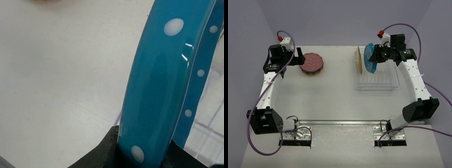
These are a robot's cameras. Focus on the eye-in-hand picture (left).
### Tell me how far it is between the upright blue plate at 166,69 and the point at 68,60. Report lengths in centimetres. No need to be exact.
45

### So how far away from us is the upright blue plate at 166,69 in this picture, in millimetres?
89

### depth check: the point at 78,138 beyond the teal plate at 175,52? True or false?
True.

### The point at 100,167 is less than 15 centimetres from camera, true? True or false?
True.

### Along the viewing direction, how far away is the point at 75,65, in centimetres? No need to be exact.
51

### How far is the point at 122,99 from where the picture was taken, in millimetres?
464

